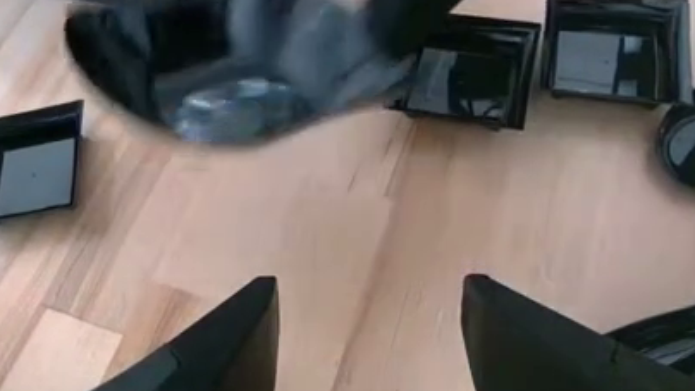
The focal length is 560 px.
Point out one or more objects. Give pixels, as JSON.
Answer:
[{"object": "rounded mini plate", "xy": [221, 57]}]

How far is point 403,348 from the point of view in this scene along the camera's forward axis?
8.56 inches

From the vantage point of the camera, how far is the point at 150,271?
24.5 cm

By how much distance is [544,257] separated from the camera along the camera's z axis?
22.9cm

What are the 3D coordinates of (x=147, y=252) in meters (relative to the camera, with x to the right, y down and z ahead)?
(-0.092, 0.026, 0.250)

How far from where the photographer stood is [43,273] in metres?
0.250

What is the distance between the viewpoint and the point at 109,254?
251mm

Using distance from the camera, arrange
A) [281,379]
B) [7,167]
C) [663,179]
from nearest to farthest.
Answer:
[281,379]
[663,179]
[7,167]

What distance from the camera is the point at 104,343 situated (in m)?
0.231

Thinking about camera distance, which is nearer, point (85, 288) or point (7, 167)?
point (85, 288)

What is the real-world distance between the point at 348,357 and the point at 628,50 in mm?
189

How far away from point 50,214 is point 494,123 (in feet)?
0.703

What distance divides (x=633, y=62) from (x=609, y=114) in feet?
0.087

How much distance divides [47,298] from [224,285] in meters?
0.083

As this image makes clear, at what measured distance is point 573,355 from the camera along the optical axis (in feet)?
0.235

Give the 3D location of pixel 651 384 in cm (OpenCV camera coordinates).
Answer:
(3.5, 2.2, 6.4)

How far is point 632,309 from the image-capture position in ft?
0.707

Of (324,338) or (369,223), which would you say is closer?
(324,338)
